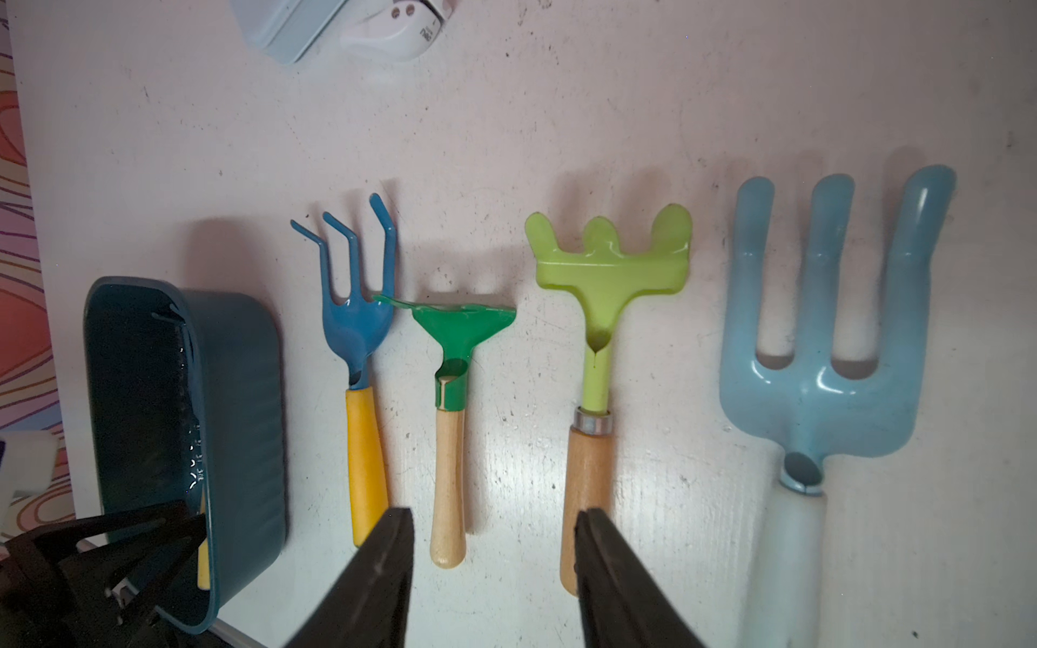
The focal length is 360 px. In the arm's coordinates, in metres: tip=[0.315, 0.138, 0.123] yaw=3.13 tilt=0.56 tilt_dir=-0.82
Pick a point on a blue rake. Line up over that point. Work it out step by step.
Blue rake: pixel (360, 320)
Spot straight below the gripper: (578, 421)
Offset right in the picture ~ -0.151 m
Offset up in the picture ~ 0.041 m
Picture right, in the arm's axes = (cos(yaw), sin(yaw)) = (cos(3.13), sin(3.13)) = (-1.000, 0.012)
Picture up, in the arm's axes = (-sin(yaw), cos(yaw)) = (-0.012, -1.000)
Move = offset right * picture right + offset up * picture up = -0.151 * (-1.000, 0.012) + 0.041 * (-0.012, -1.000) = (0.151, -0.043) m
New position = tip + move = (0.315, 0.138) + (0.151, -0.043) = (0.466, 0.095) m
Distance to move = sqrt(0.151**2 + (-0.043)**2) = 0.157 m
Lined up before moving (within 0.02 m)? 0.157 >= 0.02, so no
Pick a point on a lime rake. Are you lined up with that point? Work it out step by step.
Lime rake: pixel (608, 269)
Spot straight below the gripper: (578, 421)
Offset right in the picture ~ 0.011 m
Offset up in the picture ~ 0.070 m
Picture right, in the arm's axes = (cos(yaw), sin(yaw)) = (cos(3.13), sin(3.13)) = (-1.000, 0.012)
Picture up, in the arm's axes = (-sin(yaw), cos(yaw)) = (-0.012, -1.000)
Move = offset right * picture right + offset up * picture up = 0.011 * (-1.000, 0.012) + 0.070 * (-0.012, -1.000) = (-0.012, -0.070) m
New position = tip + move = (0.315, 0.138) + (-0.012, -0.070) = (0.303, 0.068) m
Distance to move = sqrt((-0.012)**2 + (-0.070)**2) = 0.071 m
Lined up (within 0.02 m)? 0.071 >= 0.02, so no
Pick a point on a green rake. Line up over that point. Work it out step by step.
Green rake: pixel (455, 330)
Spot straight below the gripper: (578, 421)
Offset right in the picture ~ -0.077 m
Offset up in the picture ~ 0.038 m
Picture right, in the arm's axes = (cos(yaw), sin(yaw)) = (cos(3.13), sin(3.13)) = (-1.000, 0.012)
Picture up, in the arm's axes = (-sin(yaw), cos(yaw)) = (-0.012, -1.000)
Move = offset right * picture right + offset up * picture up = -0.077 * (-1.000, 0.012) + 0.038 * (-0.012, -1.000) = (0.077, -0.039) m
New position = tip + move = (0.315, 0.138) + (0.077, -0.039) = (0.392, 0.099) m
Distance to move = sqrt(0.077**2 + (-0.039)**2) = 0.086 m
Lined up before moving (within 0.02 m)? 0.086 >= 0.02, so no
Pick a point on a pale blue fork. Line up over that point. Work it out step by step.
Pale blue fork: pixel (824, 366)
Spot straight below the gripper: (578, 421)
Offset right in the picture ~ 0.099 m
Offset up in the picture ~ 0.032 m
Picture right, in the arm's axes = (cos(yaw), sin(yaw)) = (cos(3.13), sin(3.13)) = (-1.000, 0.012)
Picture up, in the arm's axes = (-sin(yaw), cos(yaw)) = (-0.012, -1.000)
Move = offset right * picture right + offset up * picture up = 0.099 * (-1.000, 0.012) + 0.032 * (-0.012, -1.000) = (-0.099, -0.031) m
New position = tip + move = (0.315, 0.138) + (-0.099, -0.031) = (0.216, 0.107) m
Distance to move = sqrt((-0.099)**2 + (-0.031)**2) = 0.104 m
Lined up before moving (within 0.02 m)? 0.104 >= 0.02, so no
